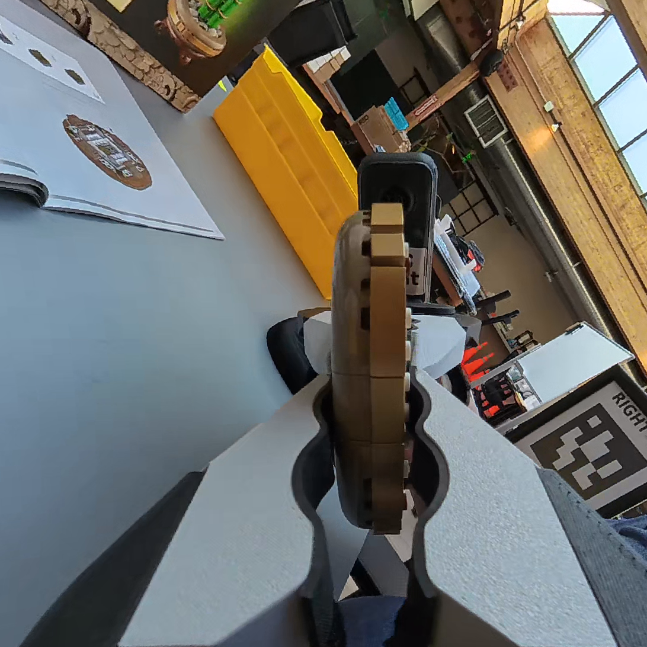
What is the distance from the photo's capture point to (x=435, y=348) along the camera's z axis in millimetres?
183

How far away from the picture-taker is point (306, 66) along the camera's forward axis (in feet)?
11.401

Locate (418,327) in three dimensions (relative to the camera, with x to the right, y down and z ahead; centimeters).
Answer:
(4.0, 0.4, 19.7)

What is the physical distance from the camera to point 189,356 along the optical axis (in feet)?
1.002

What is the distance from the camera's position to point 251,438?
0.104 metres

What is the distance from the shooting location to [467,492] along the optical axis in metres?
0.082

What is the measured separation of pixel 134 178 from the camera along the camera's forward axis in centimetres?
38.5

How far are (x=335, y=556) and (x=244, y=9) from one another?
0.487 meters

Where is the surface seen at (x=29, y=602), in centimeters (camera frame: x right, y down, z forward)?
(-9.1, 8.8, 14.6)

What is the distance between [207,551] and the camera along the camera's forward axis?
2.93 inches

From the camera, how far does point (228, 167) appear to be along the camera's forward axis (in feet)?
2.005

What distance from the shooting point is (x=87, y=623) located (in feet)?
0.210

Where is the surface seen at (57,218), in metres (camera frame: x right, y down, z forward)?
(-0.136, -0.049, 0.286)
